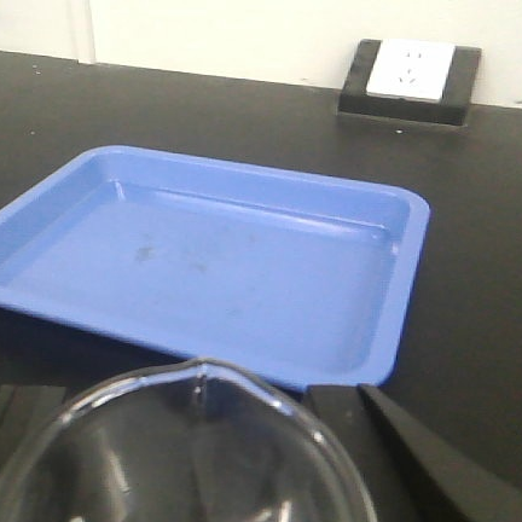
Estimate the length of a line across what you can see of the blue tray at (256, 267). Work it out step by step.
Real span ≈ 32.0 cm
Opposite edges: (5, 208), (406, 303)
Apparent span = √((406 − 5)² + (303 − 208)²) = 412 px
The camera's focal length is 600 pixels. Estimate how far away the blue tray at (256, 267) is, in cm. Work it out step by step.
Distance = focal length × real span / apparent span = 600 × 32.0 / 412 = 46.6 cm
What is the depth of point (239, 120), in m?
0.728
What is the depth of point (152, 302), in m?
0.434
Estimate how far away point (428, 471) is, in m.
0.086
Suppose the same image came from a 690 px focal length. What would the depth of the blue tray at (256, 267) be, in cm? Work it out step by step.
Distance = focal length × real span / apparent span = 690 × 32.0 / 412 = 53.6 cm
